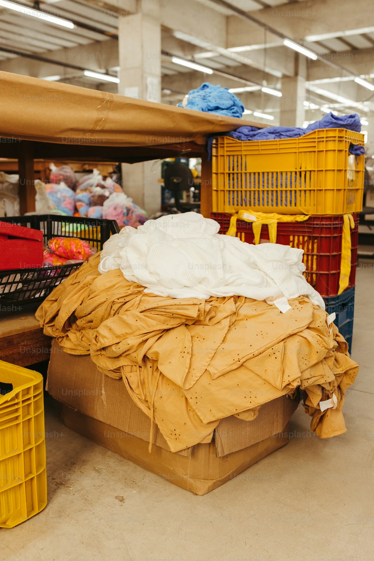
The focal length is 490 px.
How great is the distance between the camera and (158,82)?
7.59 meters

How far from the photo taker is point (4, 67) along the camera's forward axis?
13.0m

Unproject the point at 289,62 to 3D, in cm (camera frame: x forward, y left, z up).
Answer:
(1234, -258, 551)

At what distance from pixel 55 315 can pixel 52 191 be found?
473 centimetres

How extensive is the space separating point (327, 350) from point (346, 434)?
27.9 inches

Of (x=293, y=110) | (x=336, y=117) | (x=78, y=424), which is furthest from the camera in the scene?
(x=293, y=110)

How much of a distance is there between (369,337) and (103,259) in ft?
7.56

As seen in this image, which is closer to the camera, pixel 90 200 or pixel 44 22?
pixel 90 200

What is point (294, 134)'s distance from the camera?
2684 mm

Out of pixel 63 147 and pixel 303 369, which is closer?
pixel 303 369

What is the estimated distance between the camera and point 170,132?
254 cm

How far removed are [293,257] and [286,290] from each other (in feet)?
0.89

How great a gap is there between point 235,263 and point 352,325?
1528 mm

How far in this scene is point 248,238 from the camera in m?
2.93

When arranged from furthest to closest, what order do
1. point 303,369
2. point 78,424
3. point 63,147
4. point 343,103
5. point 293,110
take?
1. point 343,103
2. point 293,110
3. point 63,147
4. point 78,424
5. point 303,369

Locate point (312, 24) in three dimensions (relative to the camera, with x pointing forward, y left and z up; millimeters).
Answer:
(9344, -2389, 4896)

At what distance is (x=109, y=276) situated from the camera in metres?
1.99

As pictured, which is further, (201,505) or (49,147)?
(49,147)

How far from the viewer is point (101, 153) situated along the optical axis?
135 inches

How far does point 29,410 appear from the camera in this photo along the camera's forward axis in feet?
5.11

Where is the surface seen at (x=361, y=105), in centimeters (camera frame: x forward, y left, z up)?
(1752, -623, 626)

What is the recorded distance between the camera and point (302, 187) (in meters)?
2.66

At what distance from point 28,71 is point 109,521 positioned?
44.7ft
